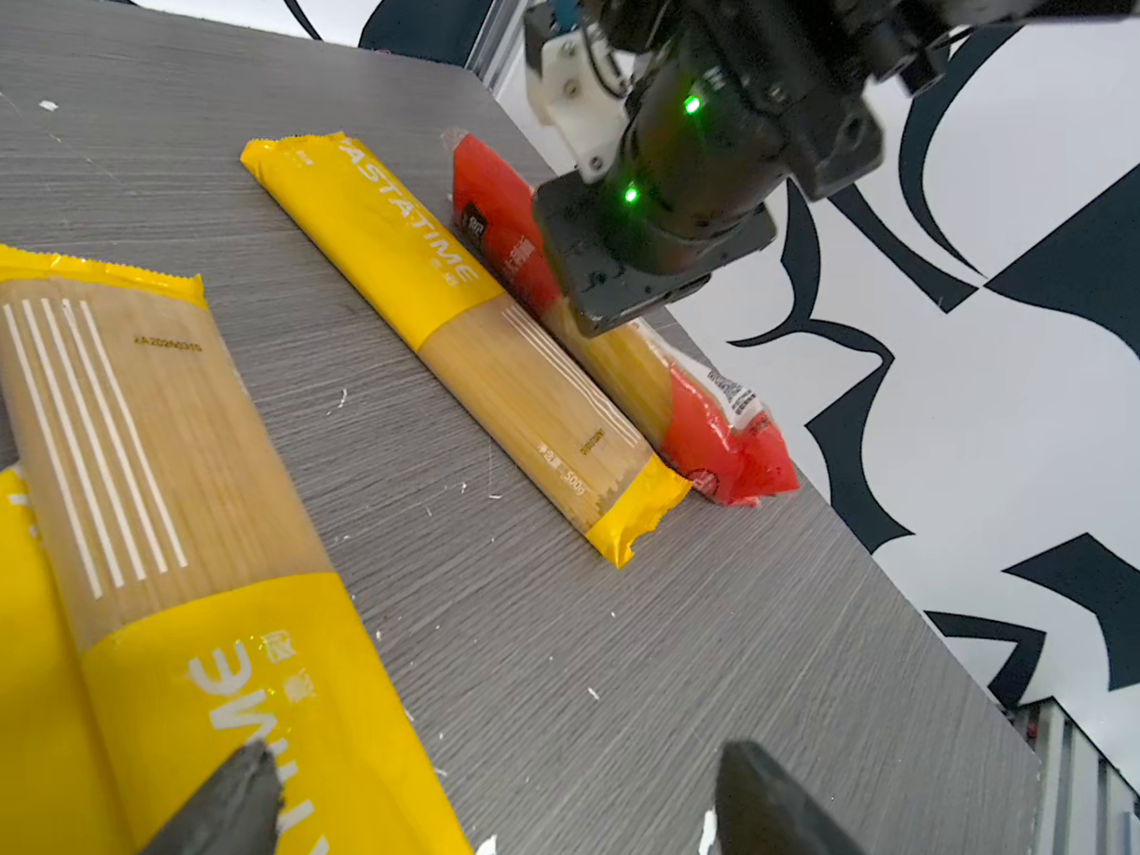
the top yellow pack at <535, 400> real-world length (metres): 0.296
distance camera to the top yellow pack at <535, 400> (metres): 0.341
